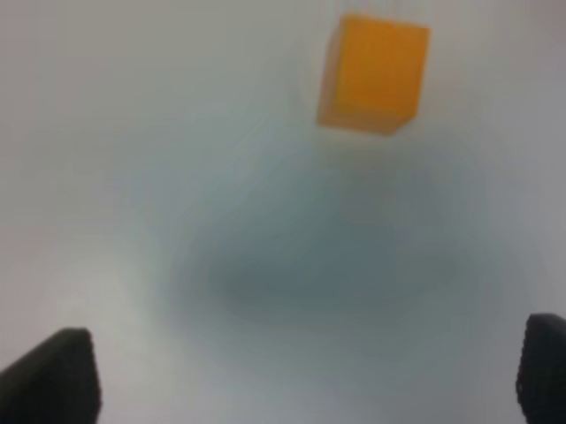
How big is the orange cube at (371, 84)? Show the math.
Real size ≈ 5.4 cm
Edge pixels: (363, 131), (383, 19)
Size in pixels = √((383 − 363)² + (131 − 19)²) = 114 px
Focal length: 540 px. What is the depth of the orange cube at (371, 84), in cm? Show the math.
Depth = focal length × real size ÷ size in pixels = 540 × 5.4 ÷ 114 = 25.6 cm
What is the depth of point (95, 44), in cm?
26.4
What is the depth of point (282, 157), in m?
0.270
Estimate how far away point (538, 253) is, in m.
0.281
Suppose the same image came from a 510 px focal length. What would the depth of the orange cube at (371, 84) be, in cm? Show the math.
Depth = focal length × real size ÷ size in pixels = 510 × 5.4 ÷ 114 = 24.2 cm
